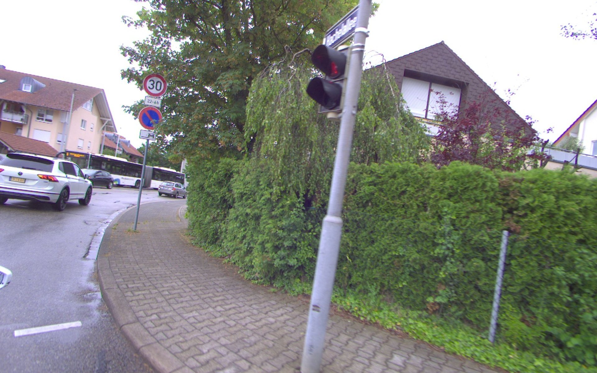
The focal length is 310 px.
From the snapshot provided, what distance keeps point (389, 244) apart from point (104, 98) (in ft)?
186

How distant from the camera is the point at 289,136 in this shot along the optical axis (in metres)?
4.59

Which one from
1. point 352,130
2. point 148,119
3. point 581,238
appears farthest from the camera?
point 148,119

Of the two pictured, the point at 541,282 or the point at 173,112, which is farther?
the point at 173,112

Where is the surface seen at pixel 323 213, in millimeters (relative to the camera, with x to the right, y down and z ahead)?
(377, 289, 4943)

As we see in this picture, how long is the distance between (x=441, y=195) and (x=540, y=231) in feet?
3.43

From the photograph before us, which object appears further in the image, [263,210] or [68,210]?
[68,210]

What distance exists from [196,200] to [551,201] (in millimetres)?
6879

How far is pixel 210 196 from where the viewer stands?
7.08 metres

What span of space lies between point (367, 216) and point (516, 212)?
5.88ft

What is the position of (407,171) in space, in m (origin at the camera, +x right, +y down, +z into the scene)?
(1.49, -0.32, 4.25)

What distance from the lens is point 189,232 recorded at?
28.6 ft

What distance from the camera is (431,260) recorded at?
12.4 ft

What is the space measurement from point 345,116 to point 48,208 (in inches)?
480

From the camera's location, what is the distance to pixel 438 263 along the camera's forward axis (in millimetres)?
3788

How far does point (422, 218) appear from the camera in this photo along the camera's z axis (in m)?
3.89

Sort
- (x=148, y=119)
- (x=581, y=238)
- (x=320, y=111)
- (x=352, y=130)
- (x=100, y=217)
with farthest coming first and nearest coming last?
1. (x=100, y=217)
2. (x=148, y=119)
3. (x=581, y=238)
4. (x=320, y=111)
5. (x=352, y=130)

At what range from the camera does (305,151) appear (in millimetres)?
4801

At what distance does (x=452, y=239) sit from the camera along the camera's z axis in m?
3.62

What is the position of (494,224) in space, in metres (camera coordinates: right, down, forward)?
(2.26, 0.34, 3.57)

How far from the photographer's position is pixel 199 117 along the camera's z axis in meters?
7.48

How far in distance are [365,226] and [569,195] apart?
2.32 meters

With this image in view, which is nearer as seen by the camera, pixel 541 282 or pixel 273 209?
pixel 541 282
